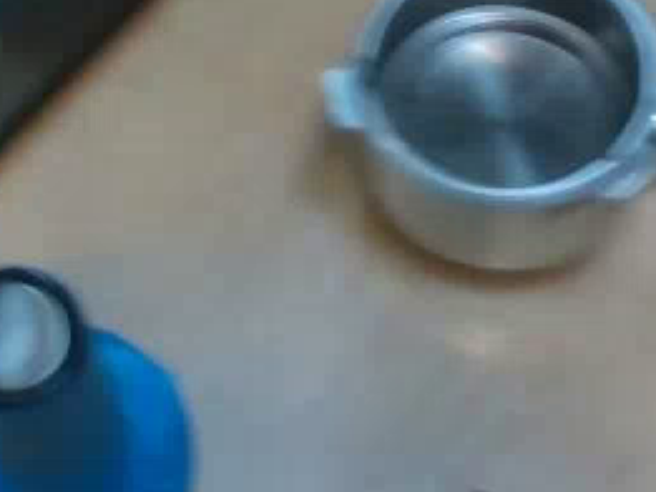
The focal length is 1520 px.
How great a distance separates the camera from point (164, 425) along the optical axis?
287 mm

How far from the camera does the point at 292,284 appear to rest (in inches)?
12.41

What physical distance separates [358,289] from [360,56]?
51 mm

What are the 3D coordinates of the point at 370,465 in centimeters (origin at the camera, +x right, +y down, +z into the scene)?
(0.8, 4.3, 29.9)

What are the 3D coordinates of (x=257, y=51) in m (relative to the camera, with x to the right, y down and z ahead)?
(-0.016, -0.044, 0.339)

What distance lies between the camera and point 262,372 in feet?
1.01

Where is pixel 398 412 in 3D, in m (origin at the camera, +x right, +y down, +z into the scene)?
(0.014, 0.033, 0.304)

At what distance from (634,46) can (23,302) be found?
128 millimetres

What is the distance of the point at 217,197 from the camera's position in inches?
12.73

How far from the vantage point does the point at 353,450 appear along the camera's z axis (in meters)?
0.30

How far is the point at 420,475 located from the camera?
29.9cm

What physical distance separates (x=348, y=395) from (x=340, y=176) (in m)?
0.05

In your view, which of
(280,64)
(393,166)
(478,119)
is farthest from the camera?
(280,64)

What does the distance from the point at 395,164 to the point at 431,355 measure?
4.5cm

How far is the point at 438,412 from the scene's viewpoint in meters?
0.30

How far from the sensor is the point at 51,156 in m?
0.33

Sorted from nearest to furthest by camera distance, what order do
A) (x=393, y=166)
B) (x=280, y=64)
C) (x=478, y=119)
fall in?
(x=393, y=166)
(x=478, y=119)
(x=280, y=64)

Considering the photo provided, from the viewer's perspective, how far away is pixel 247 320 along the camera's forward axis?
1.022 feet

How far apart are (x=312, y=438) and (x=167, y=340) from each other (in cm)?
3.6

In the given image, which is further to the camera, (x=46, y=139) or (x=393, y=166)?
(x=46, y=139)

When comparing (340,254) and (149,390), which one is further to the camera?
(340,254)

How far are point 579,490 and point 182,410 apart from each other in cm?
7.8

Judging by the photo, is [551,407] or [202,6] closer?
[551,407]
